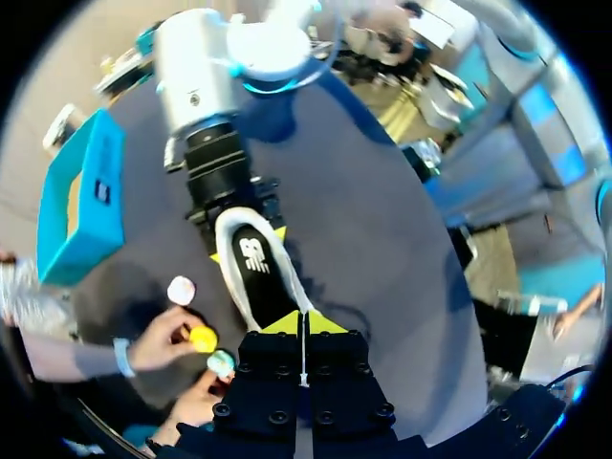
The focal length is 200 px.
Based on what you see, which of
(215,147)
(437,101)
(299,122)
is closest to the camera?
(215,147)

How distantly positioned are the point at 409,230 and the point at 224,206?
33.5 centimetres

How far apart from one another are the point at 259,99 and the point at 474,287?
72.79 inches

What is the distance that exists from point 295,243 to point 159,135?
44.3 cm

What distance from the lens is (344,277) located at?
1.092ft

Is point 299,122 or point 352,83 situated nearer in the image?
point 299,122

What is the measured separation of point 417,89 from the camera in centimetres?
158.0

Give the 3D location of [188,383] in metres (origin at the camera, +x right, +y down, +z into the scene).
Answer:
(-0.220, 0.286, 0.258)

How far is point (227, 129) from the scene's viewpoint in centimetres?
20.3

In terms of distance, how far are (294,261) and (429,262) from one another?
10.76 inches

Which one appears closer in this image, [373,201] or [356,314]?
[356,314]

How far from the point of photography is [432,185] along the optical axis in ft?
2.28

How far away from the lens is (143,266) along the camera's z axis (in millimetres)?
301

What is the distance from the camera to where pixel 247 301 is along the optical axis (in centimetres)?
26.1

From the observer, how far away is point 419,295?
1.102ft

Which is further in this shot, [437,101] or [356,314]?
[437,101]

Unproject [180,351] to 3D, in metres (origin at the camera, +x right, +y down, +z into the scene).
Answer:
(-0.198, 0.187, 0.238)

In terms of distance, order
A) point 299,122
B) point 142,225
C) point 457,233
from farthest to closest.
1. point 457,233
2. point 299,122
3. point 142,225

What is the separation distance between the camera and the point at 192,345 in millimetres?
254

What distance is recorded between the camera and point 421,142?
927mm

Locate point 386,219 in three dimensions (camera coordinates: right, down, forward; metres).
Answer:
(0.157, -0.028, 0.364)

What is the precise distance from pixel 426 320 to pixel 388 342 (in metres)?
0.10

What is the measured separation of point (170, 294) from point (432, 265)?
494 mm
